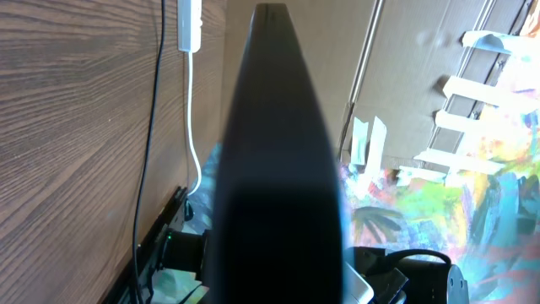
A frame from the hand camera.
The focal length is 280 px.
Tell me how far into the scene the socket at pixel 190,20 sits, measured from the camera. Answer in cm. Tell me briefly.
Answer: Looking through the camera, the socket at pixel 190,20 is about 45.6cm away.
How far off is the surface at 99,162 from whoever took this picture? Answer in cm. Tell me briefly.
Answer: In this image, the depth of the surface at 99,162 is roughly 30.1cm.
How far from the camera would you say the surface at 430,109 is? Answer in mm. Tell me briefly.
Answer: Seen from the camera, the surface at 430,109 lies at a depth of 922mm.
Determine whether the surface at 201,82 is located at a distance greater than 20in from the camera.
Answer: Yes.
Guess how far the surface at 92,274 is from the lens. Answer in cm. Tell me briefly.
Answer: Relative to the camera, the surface at 92,274 sits at a depth of 31.7cm.
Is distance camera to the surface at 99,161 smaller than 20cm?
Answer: No.
